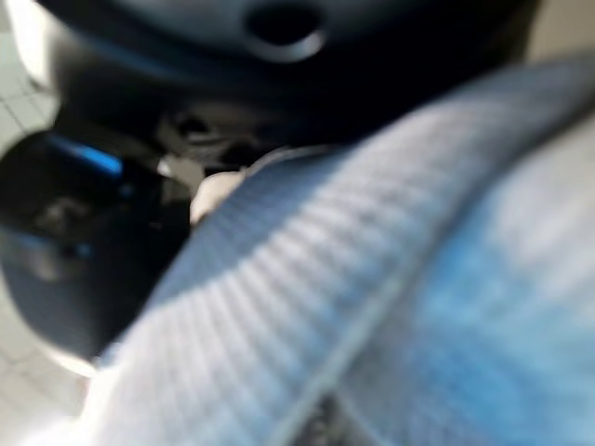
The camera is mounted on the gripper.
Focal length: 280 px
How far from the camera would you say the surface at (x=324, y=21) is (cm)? Approx. 4.4 cm.
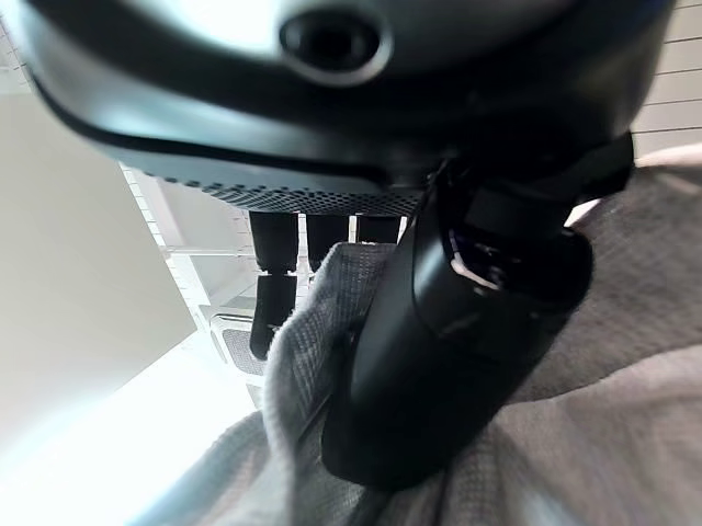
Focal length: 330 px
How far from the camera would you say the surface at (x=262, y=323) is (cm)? Approx. 13.5 cm.
